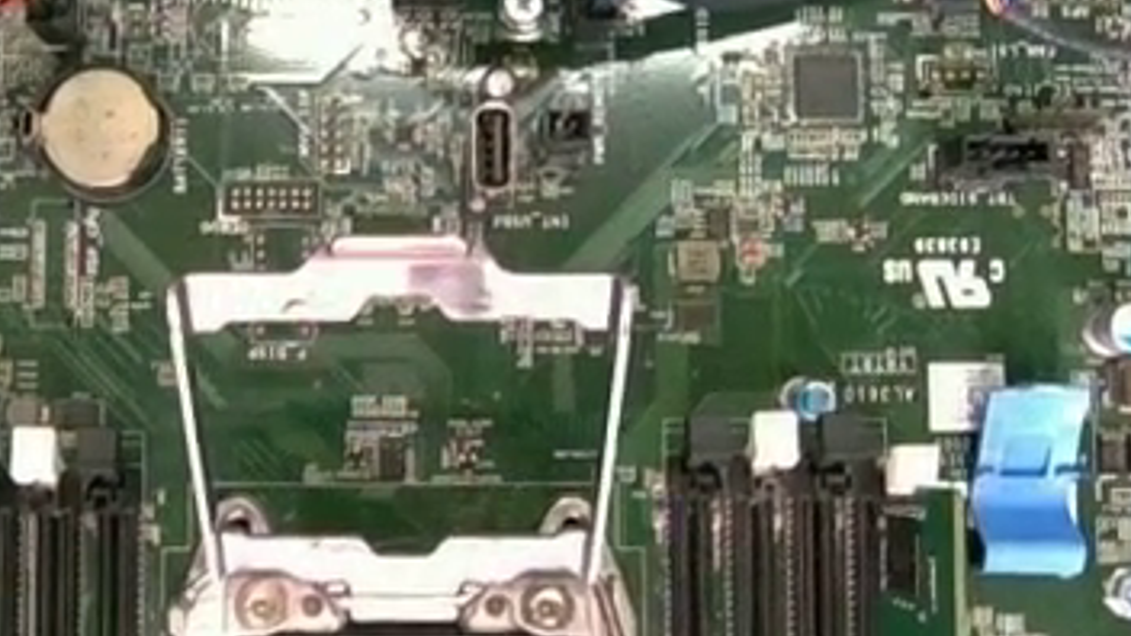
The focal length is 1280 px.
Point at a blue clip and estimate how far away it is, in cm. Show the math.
Position in the image: (1033, 428)
Edge pixels: (1028, 573), (1032, 386)
Span in pixels = sqrt((1032 - 1028)**2 + (573 - 386)**2) = 187 px
Physical span ~ 3.0 cm
Depth = focal length * physical span / span in pixels = 1280 * 3.0 / 187 = 20.5 cm
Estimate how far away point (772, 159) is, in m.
0.22
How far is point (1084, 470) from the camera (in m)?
0.21
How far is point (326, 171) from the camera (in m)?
0.22
